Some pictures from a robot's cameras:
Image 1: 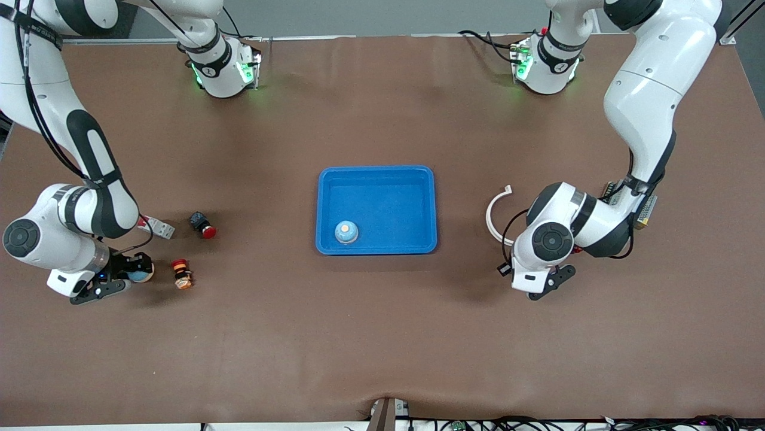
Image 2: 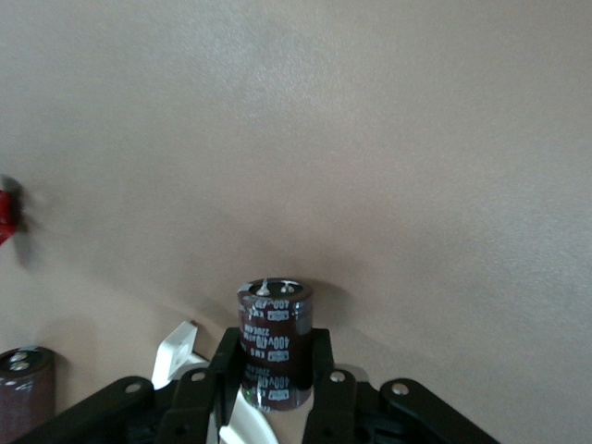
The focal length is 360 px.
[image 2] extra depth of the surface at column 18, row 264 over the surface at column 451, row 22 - 2.6 inches.
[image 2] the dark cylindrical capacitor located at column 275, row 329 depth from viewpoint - 5.3 inches.
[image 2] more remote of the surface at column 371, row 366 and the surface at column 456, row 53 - The surface at column 371, row 366.
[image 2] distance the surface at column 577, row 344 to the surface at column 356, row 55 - 6.1 inches.
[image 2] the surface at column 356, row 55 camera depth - 5.9 inches.
